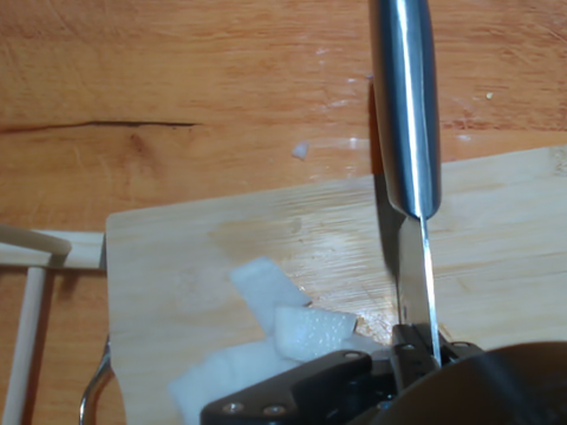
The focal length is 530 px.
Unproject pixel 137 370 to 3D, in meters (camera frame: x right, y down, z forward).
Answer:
(-0.072, 0.078, 0.272)

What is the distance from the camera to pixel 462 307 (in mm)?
252

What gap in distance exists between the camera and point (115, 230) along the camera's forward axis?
29.1 cm

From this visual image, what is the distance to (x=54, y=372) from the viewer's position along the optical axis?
0.974 feet

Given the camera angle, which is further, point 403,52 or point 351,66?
point 351,66

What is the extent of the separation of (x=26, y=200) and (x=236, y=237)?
13.4cm

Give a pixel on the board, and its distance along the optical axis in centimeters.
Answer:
(553, 236), 25.2 centimeters

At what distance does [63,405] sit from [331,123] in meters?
0.21

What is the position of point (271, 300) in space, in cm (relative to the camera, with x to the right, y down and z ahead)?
(-0.6, 4.4, 26.6)

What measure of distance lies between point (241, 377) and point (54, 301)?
12.3 centimetres

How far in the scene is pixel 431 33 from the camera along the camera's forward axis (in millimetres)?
179

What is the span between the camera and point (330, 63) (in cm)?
31.3

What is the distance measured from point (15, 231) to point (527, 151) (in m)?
0.25

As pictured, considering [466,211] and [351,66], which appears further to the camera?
[351,66]

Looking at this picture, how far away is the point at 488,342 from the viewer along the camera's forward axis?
0.811 feet

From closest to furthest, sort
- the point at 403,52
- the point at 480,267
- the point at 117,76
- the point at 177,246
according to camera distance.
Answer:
the point at 403,52 < the point at 480,267 < the point at 177,246 < the point at 117,76

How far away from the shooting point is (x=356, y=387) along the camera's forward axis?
0.13 meters

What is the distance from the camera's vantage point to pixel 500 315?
0.816ft
